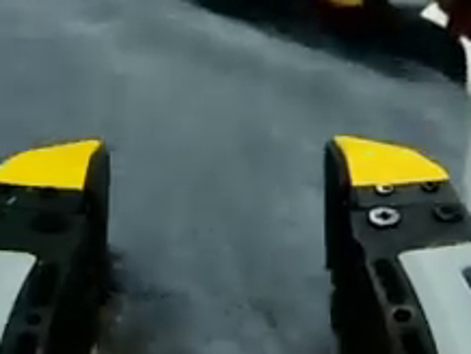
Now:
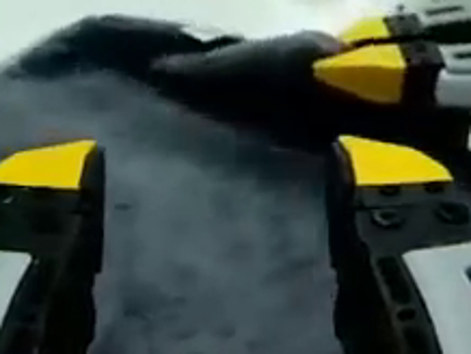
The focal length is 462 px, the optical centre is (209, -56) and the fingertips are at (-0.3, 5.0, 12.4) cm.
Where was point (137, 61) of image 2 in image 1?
out of view
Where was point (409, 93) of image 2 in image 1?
out of view
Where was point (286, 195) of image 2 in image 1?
[281, 96]
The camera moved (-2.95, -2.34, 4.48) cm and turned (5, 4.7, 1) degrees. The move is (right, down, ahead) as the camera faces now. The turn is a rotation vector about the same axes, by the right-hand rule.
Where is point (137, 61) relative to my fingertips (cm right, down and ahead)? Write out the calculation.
Same point in image 1: out of view, so can't triangulate
Estimated depth ≈ 31.8 cm
Right of the camera ≈ -5.2 cm
Down from the camera ≈ 8.3 cm
Offset = (right, down, depth) − fingertips = (-5.2, 8.3, 31.8) − (-0.3, 5.0, 12.4) = (-4.9, 3.3, 19.4) cm
Between the fingers? no
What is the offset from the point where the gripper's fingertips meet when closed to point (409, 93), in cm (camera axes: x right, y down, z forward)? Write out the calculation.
Same point in image 1: out of view, so can't triangulate
Estimated depth ≈ 20.7 cm
Right of the camera ≈ 10.0 cm
Down from the camera ≈ 7.5 cm
Offset = (right, down, depth) − fingertips = (10.0, 7.5, 20.7) − (-0.3, 5.0, 12.4) = (10.3, 2.5, 8.3) cm
Between the fingers? no
